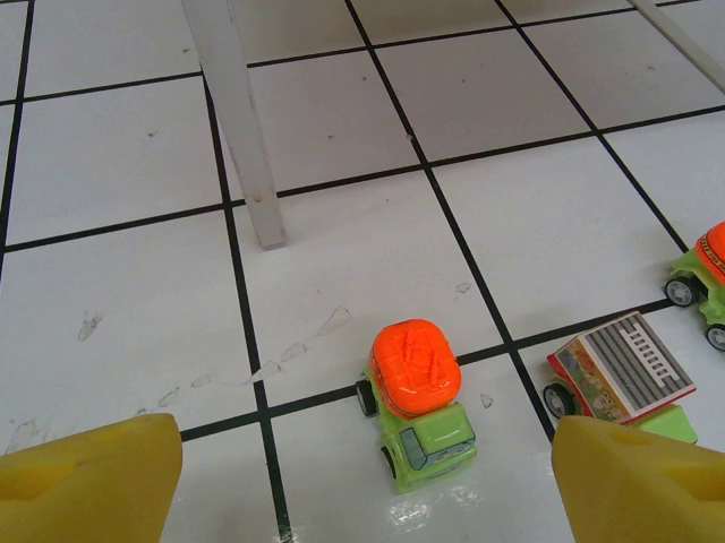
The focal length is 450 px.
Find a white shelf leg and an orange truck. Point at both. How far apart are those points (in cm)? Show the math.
White shelf leg: pixel (240, 125), depth ≈ 13.9 cm
Orange truck: pixel (415, 396), depth ≈ 13.6 cm
Difference across the image ≈ 10.0 cm
Depth difference = 13.9 - 13.6 = 0.3 cm
Straight-line distance = √(difference across the image² + depth difference²) = √(10.0² + 0.3²) = 10.0 cm
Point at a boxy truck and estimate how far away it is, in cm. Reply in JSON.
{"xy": [621, 372], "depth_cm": 13.9}
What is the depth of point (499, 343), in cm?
18.1
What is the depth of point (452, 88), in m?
0.257
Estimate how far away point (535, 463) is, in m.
0.159
